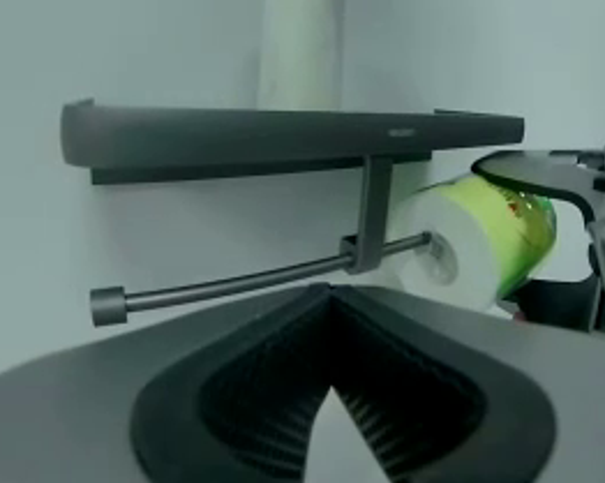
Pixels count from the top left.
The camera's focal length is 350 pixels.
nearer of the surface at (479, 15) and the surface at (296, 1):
the surface at (296, 1)
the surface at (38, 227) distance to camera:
184 mm
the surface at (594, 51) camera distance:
419 mm
